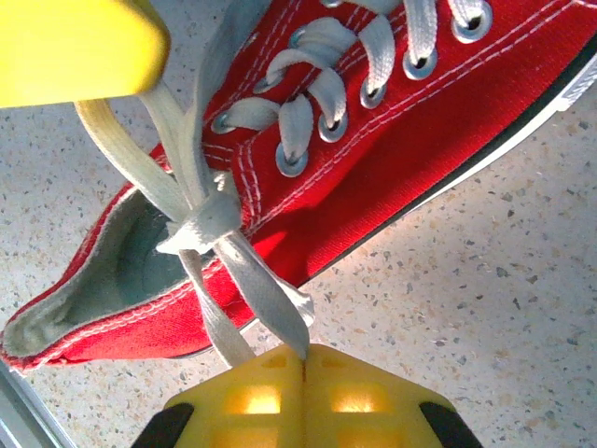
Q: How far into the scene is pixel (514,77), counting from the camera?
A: 96 mm
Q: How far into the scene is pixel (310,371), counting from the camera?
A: 75 mm
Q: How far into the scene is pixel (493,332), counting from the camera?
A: 132 mm
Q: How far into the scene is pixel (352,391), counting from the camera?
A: 71 mm
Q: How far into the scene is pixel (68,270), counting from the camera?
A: 119 mm
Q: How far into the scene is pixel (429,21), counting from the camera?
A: 92 mm
